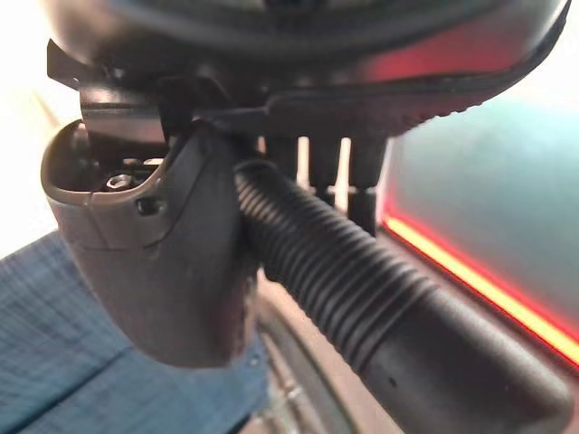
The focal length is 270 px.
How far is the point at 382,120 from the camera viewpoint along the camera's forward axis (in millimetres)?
70

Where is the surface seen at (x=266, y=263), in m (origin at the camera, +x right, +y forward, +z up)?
(-0.007, 0.081, -0.011)

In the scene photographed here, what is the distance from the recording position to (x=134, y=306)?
0.236 ft

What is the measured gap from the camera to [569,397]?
47 mm

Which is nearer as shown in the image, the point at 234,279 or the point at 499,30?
the point at 499,30

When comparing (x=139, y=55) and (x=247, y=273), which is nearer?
(x=139, y=55)

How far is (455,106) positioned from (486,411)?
6.2 centimetres

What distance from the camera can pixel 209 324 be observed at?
0.261 feet

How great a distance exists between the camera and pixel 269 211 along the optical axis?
3.20 inches

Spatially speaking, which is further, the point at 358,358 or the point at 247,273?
the point at 247,273

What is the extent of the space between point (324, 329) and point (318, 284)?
12 mm

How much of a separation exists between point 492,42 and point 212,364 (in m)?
0.107

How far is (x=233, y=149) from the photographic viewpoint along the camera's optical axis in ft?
0.265

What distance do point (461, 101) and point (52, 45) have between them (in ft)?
0.286

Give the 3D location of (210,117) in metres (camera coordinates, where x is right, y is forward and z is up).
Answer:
(-0.019, 0.065, 0.026)

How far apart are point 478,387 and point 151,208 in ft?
0.239

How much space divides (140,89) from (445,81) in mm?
63

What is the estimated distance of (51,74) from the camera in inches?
2.17

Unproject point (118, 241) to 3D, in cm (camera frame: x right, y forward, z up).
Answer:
(-3.8, 6.1, -0.4)

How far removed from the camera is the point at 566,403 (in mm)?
46

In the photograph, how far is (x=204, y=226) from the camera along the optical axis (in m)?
0.069
